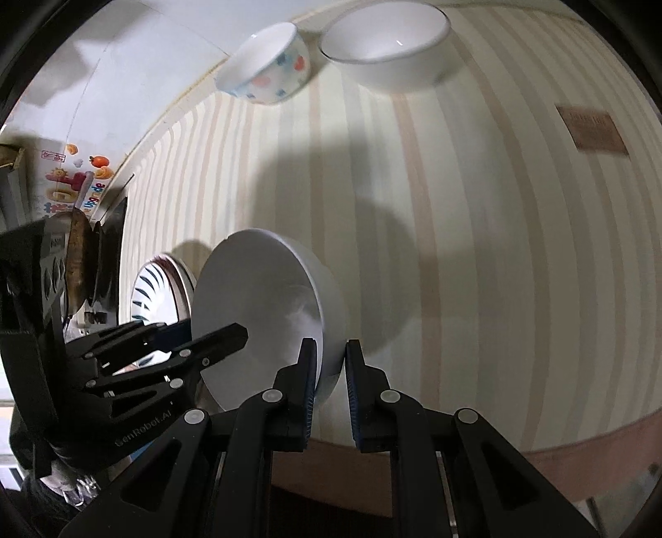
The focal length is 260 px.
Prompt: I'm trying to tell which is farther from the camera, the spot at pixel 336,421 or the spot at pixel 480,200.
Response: The spot at pixel 336,421.

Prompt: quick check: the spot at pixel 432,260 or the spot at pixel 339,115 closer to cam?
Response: The spot at pixel 432,260.

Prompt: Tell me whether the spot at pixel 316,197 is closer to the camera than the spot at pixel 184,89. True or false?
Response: True.

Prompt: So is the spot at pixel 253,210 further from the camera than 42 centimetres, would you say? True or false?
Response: False.

